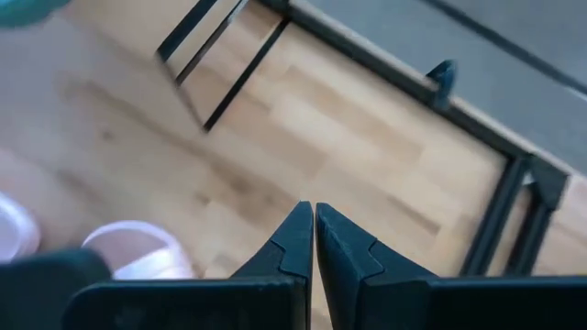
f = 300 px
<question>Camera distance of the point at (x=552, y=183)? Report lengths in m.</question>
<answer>Approx. 0.418 meters.</answer>
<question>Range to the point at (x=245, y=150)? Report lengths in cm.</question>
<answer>Approx. 39.4 centimeters.</answer>
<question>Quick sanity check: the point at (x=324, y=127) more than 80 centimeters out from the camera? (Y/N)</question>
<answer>N.</answer>
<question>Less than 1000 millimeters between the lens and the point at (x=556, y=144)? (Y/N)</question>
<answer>N.</answer>
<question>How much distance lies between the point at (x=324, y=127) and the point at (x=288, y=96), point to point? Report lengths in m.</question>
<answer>Approx. 0.066 meters.</answer>
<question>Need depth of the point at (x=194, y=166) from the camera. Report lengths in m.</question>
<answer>Approx. 0.382 meters.</answer>
